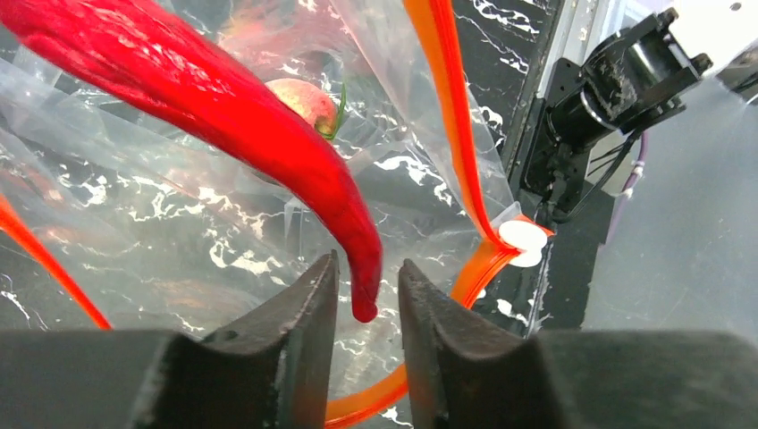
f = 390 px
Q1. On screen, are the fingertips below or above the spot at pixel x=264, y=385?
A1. above

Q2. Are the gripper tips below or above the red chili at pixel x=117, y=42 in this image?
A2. below

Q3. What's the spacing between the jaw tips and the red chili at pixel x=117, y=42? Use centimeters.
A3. 10.3cm

